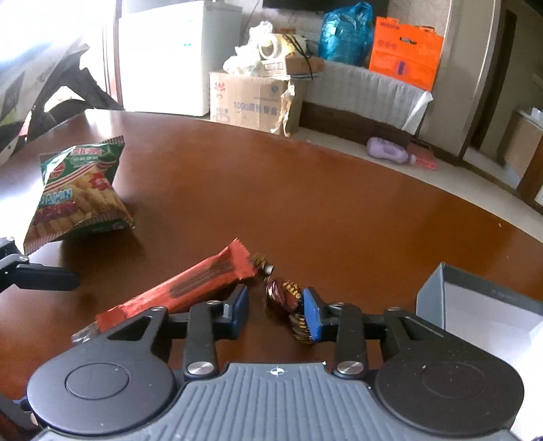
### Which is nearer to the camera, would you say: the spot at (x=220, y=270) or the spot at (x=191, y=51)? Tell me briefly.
The spot at (x=220, y=270), by the look of it.

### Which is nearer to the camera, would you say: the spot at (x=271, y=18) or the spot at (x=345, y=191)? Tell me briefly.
The spot at (x=345, y=191), by the look of it.

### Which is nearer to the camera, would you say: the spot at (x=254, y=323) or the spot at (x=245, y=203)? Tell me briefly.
The spot at (x=254, y=323), by the look of it.

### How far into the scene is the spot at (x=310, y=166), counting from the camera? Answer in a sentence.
It's 12.7 in away.

